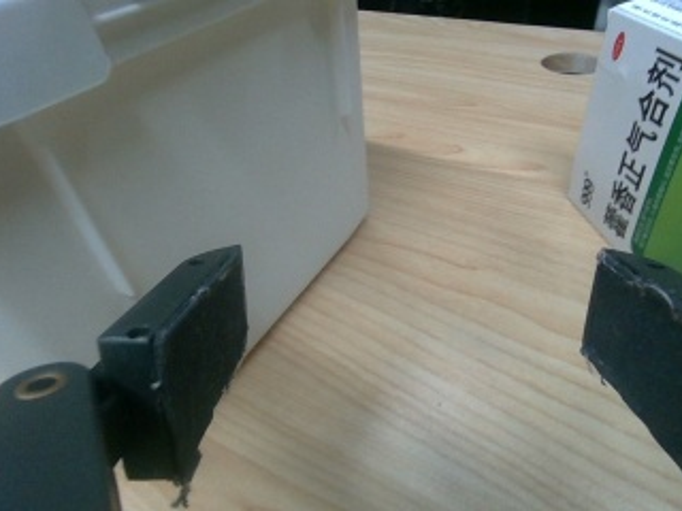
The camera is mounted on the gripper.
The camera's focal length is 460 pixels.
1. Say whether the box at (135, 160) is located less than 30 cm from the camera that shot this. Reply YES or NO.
YES
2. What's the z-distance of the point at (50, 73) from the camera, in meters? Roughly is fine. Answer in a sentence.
The point at (50, 73) lies at roughly 0.09 m from the camera.
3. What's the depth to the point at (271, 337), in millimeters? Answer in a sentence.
The point at (271, 337) lies at roughly 190 mm from the camera.
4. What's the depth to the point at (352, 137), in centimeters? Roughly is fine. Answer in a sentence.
The point at (352, 137) sits 19 cm from the camera.
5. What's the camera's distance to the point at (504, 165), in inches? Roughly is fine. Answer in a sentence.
In camera coordinates, the point at (504, 165) has a depth of 10 in.
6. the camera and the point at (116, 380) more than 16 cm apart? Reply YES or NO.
NO
